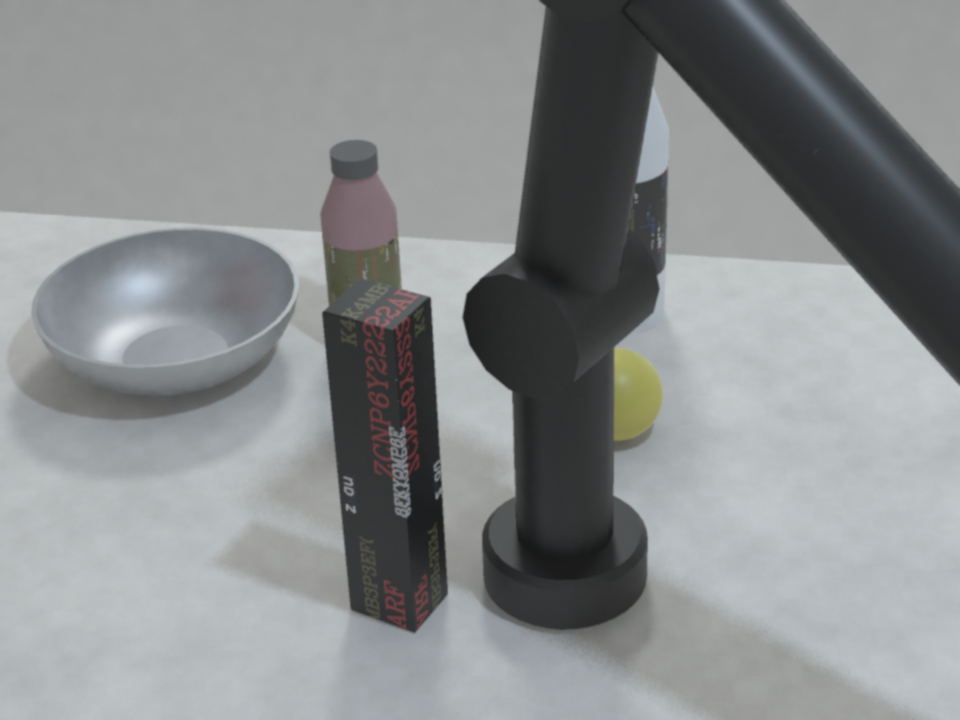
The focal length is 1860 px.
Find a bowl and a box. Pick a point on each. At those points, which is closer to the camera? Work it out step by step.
Bowl: pixel (167, 309), depth ≈ 128.1 cm
Box: pixel (387, 451), depth ≈ 94.5 cm
Comparison: 94.5 < 128.1
Closer: box
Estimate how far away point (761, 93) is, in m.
0.765
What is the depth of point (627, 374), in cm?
111.6
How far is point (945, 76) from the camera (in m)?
2.946
